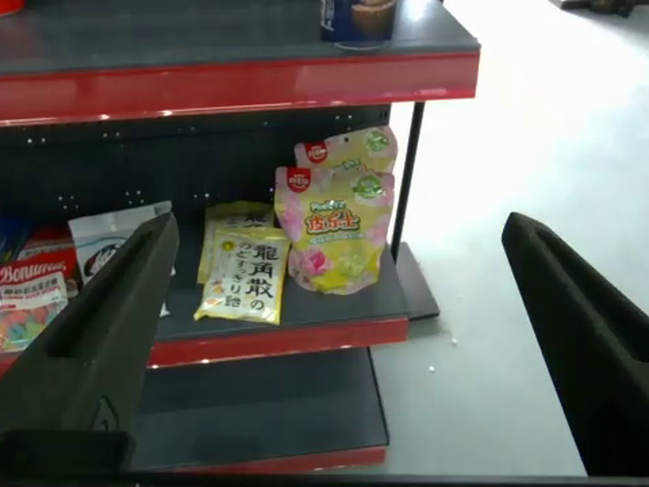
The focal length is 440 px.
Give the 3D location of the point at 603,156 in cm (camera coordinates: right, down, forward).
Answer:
(119.8, -37.5, 196.7)

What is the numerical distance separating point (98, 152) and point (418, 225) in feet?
3.766

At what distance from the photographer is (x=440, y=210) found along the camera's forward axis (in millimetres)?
1694

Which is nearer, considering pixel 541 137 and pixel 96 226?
pixel 96 226

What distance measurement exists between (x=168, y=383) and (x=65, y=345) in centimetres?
106.2

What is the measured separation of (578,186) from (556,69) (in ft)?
3.117

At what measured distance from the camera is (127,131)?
29.89 inches

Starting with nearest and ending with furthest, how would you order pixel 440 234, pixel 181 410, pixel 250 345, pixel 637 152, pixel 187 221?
pixel 250 345
pixel 187 221
pixel 181 410
pixel 440 234
pixel 637 152

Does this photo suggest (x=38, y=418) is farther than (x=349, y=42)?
No

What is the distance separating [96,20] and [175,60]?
0.158m

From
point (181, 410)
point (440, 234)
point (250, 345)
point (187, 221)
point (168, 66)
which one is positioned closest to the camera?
point (168, 66)

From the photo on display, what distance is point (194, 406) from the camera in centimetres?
101.4

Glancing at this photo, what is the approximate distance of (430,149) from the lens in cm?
191.7

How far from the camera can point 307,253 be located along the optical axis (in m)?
0.696

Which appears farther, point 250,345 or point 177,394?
point 177,394

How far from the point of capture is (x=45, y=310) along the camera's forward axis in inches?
26.16

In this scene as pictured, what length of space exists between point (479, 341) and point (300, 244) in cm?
81.7

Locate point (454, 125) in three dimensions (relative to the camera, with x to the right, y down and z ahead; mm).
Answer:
(585, -530, 2031)

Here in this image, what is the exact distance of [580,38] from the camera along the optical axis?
2.728 meters

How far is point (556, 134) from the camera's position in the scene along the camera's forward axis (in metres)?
2.036

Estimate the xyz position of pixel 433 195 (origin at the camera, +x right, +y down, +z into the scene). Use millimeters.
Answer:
(419, -184, 1742)

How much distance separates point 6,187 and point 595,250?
174.0 centimetres

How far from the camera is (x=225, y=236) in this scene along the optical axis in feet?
2.589
